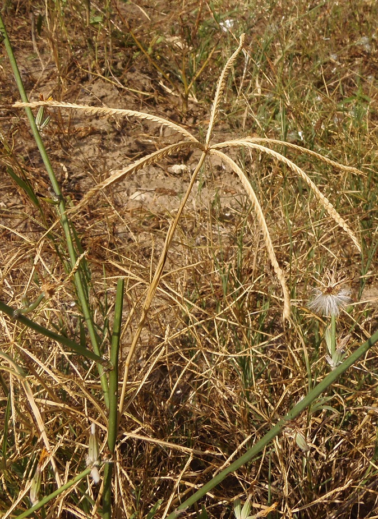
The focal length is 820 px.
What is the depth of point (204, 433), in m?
0.38
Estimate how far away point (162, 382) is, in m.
0.40
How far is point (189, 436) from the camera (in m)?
0.36
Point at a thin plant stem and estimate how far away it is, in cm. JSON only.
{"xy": [157, 279], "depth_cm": 23.4}
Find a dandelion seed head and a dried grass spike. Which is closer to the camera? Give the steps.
Dandelion seed head: pixel (331, 294), depth ≈ 30.2 cm
Dried grass spike: pixel (110, 112), depth ≈ 22.4 cm
Comparison: 22.4 < 30.2
Closer: dried grass spike
